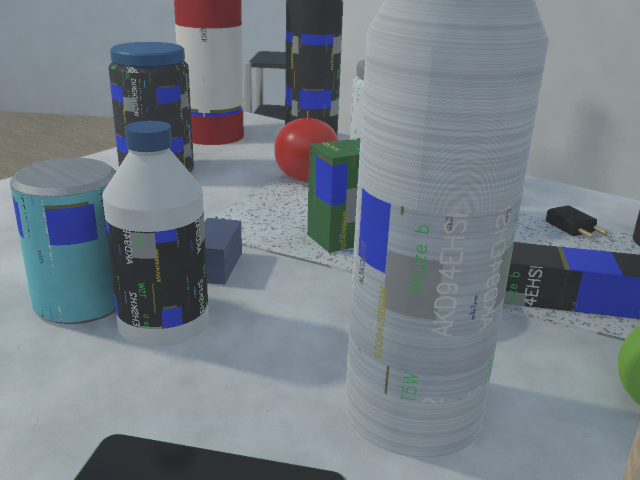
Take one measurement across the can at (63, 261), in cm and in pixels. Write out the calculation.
Real size ≈ 12.5 cm
Endpoints: (63, 158), (63, 323)
Size in pixels = 323 − 158 = 165 px
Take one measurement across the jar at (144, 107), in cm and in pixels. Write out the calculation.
Real size ≈ 8.5 cm
Endpoints: (113, 109), (190, 105)
Size in pixels = √((190 − 113)² + (109 − 105)²) = 77 px
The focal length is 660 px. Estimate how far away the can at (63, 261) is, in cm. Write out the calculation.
Depth = focal length × real size / size in pixels = 660 × 12.5 / 165 = 50.0 cm
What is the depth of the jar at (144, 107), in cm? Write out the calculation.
Depth = focal length × real size / size in pixels = 660 × 8.5 / 77 = 72.9 cm
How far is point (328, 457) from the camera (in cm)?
38.5
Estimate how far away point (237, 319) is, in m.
0.515
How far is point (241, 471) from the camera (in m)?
0.362
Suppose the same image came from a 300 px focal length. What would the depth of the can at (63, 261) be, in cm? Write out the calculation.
Depth = focal length × real size / size in pixels = 300 × 12.5 / 165 = 22.7 cm
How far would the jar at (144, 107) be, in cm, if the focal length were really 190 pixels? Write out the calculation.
Depth = focal length × real size / size in pixels = 190 × 8.5 / 77 = 21.0 cm
